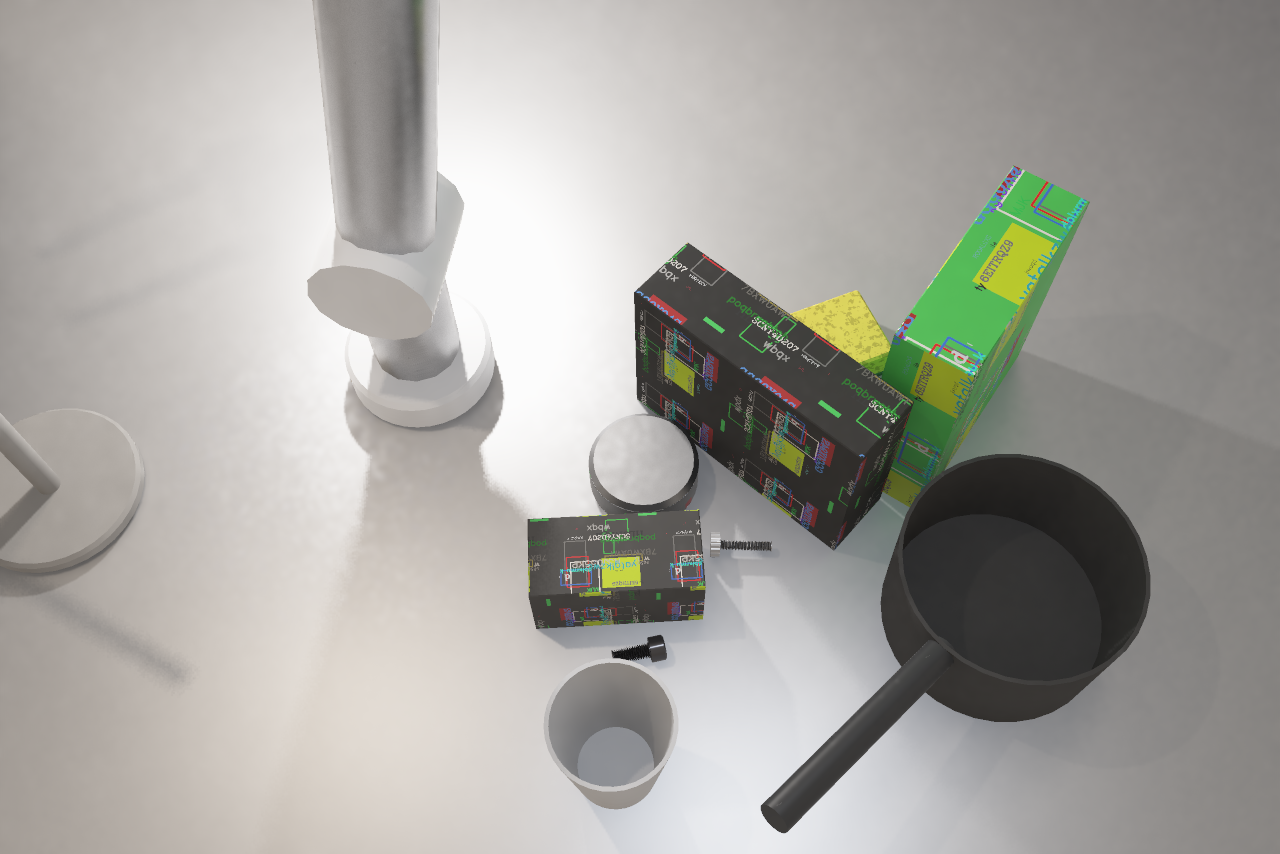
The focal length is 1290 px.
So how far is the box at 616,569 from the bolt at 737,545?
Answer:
Around 11.3 centimeters.
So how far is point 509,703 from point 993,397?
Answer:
Around 45.9 centimeters.
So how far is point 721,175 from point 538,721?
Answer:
Around 52.0 centimeters.
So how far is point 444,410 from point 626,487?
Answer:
Around 16.4 centimeters.
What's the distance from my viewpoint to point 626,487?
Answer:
Close to 97.7 centimeters.
